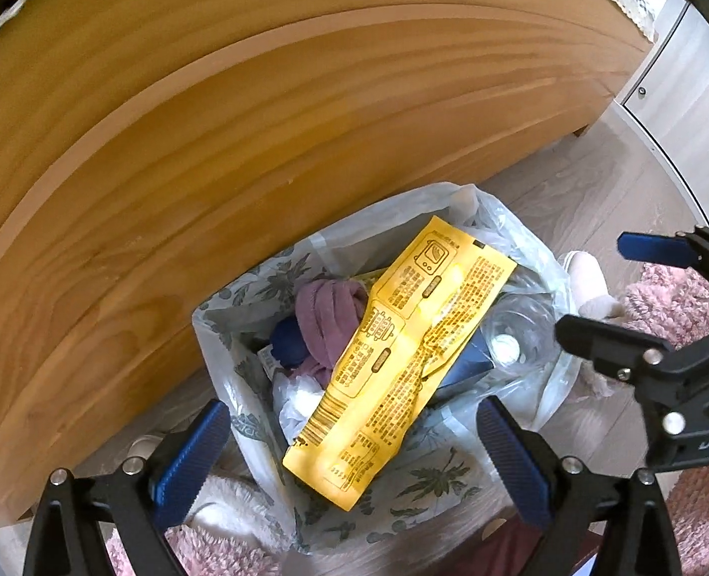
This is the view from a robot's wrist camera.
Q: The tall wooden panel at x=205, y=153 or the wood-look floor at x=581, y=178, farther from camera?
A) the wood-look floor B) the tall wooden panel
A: A) the wood-look floor
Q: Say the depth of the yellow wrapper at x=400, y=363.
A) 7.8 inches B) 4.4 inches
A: A) 7.8 inches
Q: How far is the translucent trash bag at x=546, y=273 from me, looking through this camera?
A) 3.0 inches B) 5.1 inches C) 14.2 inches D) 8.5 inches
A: D) 8.5 inches
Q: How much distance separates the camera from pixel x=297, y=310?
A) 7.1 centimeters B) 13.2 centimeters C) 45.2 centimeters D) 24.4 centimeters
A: D) 24.4 centimeters
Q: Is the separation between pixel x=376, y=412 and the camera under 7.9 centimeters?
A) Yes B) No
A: B) No
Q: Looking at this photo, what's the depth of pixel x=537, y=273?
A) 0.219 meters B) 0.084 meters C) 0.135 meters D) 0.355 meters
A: A) 0.219 meters
